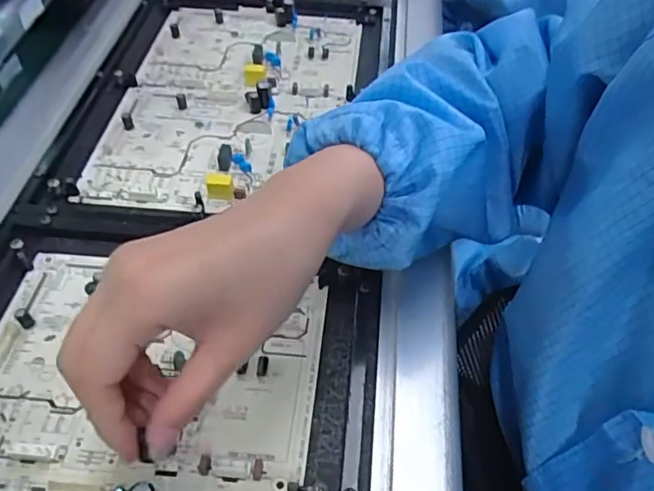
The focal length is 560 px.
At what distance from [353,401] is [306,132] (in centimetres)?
15.2

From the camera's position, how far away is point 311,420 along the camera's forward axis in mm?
313

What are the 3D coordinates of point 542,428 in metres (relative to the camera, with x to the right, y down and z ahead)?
(0.121, 0.102, 0.303)

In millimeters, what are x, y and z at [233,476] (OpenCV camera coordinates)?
(-49, 123, 292)

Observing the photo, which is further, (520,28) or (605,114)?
(520,28)

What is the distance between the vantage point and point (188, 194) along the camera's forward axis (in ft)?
1.405

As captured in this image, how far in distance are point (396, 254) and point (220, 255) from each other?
113mm

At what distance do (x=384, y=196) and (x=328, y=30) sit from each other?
35.4cm

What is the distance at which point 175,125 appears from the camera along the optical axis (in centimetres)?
48.4

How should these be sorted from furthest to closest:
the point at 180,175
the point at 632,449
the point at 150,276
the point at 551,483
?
1. the point at 180,175
2. the point at 551,483
3. the point at 632,449
4. the point at 150,276

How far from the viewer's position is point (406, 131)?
28.3 cm

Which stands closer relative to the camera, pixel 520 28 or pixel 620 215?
pixel 620 215

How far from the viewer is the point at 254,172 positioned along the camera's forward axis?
442 millimetres

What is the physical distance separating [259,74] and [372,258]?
10.53 inches

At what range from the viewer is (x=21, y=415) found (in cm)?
31.7

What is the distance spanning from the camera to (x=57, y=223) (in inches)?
15.64

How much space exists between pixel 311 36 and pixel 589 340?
0.418 m

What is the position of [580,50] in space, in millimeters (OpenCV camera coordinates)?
(122, -93, 268)

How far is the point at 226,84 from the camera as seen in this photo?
1.713ft

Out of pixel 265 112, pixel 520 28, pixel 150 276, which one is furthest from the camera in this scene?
pixel 265 112

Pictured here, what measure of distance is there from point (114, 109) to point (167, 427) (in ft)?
1.117

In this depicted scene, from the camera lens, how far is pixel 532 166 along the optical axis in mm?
367

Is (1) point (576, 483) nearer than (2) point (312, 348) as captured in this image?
Yes
